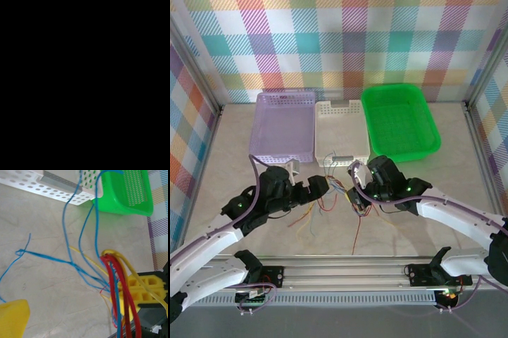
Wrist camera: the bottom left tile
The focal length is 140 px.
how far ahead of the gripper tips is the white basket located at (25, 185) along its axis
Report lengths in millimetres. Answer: 213mm along the approach axis.
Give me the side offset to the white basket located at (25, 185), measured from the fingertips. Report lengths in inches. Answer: 5.2in left, roughly.
